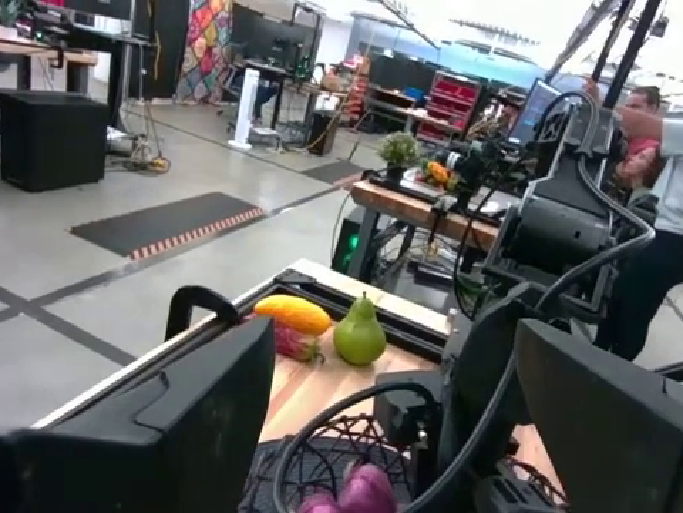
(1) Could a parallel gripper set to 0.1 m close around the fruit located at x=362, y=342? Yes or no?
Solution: Yes
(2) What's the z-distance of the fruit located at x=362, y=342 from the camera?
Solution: 66.7 cm
